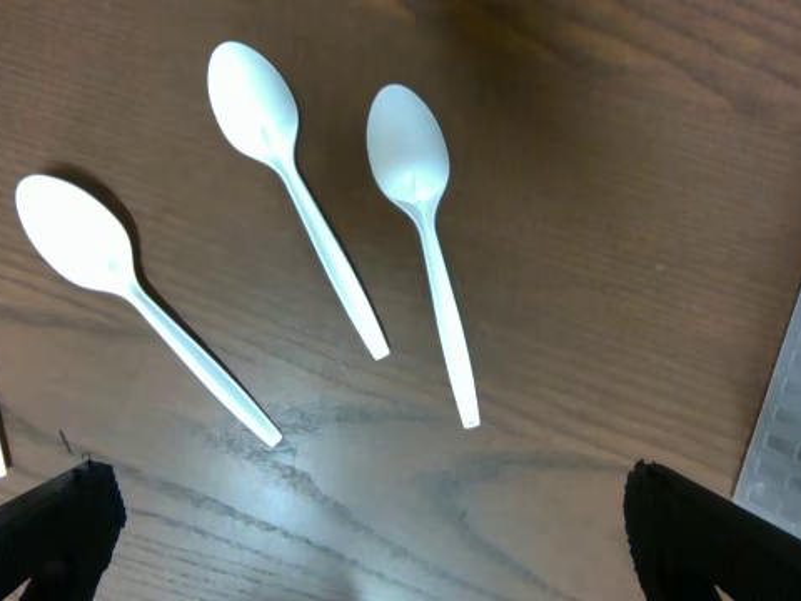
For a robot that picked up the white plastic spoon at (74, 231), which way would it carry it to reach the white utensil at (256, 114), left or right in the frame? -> right
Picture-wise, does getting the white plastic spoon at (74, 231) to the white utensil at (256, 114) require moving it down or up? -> up
